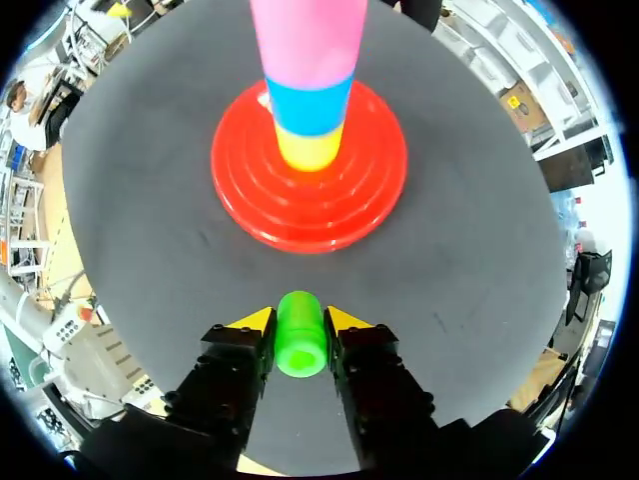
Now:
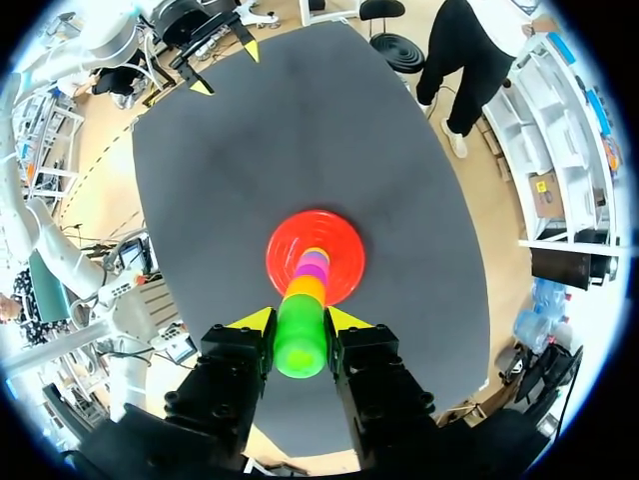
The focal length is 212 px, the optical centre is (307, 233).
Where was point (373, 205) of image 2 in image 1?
[364, 66]
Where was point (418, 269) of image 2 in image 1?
[467, 139]
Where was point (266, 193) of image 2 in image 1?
[199, 97]
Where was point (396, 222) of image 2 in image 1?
[405, 81]
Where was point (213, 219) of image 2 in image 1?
[132, 167]
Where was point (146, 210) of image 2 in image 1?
[70, 207]
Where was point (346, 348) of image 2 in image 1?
on the gripper
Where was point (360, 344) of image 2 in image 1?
on the gripper
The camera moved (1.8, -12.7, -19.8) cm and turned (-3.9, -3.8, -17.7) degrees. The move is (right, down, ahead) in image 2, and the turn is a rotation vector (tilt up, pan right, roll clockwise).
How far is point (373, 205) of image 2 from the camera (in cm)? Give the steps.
In image 1: (364, 66)
Lens distortion: too large to triangulate
Estimated depth ≈ 36.2 cm
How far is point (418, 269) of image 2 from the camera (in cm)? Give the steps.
In image 1: (467, 139)
Lens distortion: too large to triangulate
Estimated depth ≈ 35.7 cm
